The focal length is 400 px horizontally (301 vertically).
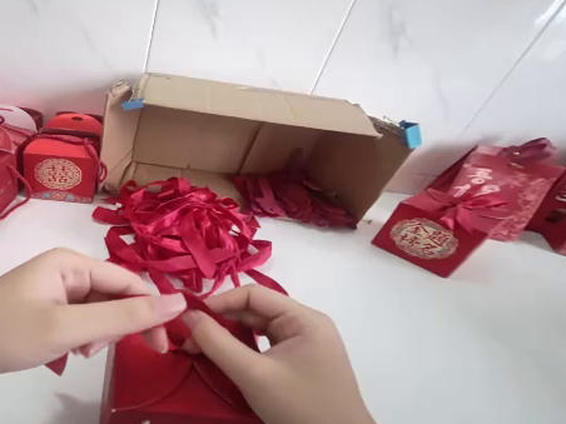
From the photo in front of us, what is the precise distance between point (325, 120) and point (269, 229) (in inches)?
7.84

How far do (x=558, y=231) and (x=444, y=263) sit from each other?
28.0 centimetres

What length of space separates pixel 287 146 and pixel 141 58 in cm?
28.7

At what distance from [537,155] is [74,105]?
0.653m

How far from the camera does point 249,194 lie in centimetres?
60.9

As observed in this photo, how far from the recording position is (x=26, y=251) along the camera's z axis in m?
0.369

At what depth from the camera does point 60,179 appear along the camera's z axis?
17.76 inches

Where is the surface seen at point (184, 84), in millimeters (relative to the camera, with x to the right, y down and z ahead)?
(-120, -221, 492)

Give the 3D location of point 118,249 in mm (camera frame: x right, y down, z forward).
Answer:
(-170, 57, 406)

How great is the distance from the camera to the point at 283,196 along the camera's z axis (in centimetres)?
60.6

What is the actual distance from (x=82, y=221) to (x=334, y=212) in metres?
0.341

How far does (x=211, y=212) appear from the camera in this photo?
0.461 meters

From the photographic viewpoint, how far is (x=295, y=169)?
694 millimetres

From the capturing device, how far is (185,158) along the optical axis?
25.62 inches

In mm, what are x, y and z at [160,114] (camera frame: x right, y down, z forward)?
(-175, -195, 565)

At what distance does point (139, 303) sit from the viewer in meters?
0.170

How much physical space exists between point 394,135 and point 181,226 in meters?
0.306

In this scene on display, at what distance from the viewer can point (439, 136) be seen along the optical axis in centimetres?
74.9
